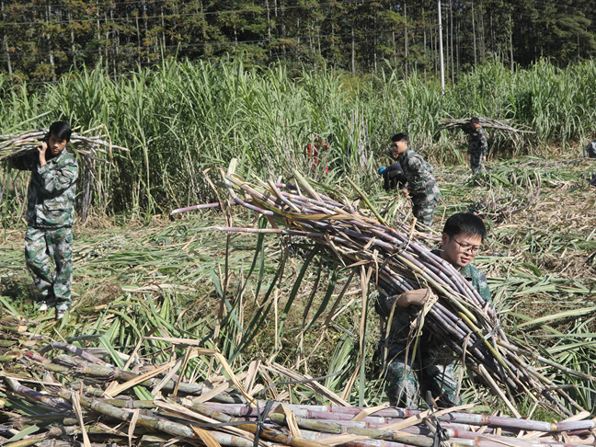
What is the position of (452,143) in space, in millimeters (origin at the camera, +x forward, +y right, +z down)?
(10170, 2850, -1471)

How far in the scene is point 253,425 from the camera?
5.32 feet

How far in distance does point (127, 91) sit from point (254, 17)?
2735 cm

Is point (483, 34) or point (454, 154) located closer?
point (454, 154)

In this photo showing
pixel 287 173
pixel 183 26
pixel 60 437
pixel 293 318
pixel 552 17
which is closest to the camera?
pixel 60 437

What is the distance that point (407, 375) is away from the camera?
7.63ft

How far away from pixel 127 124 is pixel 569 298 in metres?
5.17

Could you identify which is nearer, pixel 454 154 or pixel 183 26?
pixel 454 154

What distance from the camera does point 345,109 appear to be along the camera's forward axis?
807cm

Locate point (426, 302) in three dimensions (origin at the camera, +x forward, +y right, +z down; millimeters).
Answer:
(1905, 442, 271)

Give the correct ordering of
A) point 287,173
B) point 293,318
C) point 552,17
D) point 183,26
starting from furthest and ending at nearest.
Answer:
point 552,17, point 183,26, point 287,173, point 293,318

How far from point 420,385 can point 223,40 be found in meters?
30.5

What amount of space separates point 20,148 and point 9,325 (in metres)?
1.63

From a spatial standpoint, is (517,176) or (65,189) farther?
(517,176)

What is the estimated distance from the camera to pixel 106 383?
194cm

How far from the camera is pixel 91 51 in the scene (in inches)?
1026

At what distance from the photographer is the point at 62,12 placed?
3001 centimetres

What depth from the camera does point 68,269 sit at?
411 centimetres

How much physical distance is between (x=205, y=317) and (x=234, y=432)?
221 centimetres

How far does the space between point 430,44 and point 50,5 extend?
87.3 feet

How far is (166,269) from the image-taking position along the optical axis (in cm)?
456

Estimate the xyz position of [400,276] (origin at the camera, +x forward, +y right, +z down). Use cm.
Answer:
(203, 38, 19)

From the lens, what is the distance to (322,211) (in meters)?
1.98
